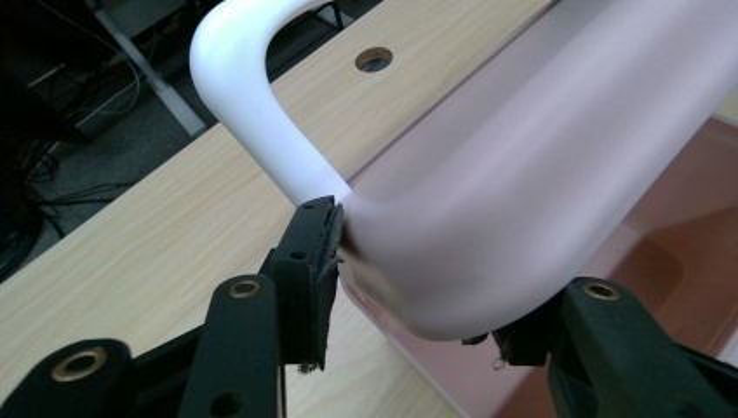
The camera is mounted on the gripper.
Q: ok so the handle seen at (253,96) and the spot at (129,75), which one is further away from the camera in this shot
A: the spot at (129,75)
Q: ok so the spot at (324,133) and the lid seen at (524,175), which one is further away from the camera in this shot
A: the spot at (324,133)
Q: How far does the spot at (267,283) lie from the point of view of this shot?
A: 73 mm
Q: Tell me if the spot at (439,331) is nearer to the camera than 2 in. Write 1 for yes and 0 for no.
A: 0
